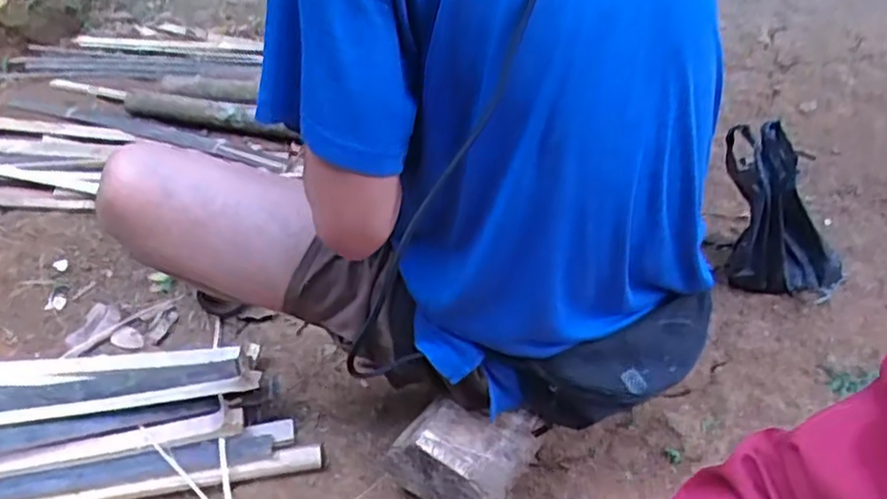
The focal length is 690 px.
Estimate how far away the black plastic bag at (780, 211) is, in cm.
101.9
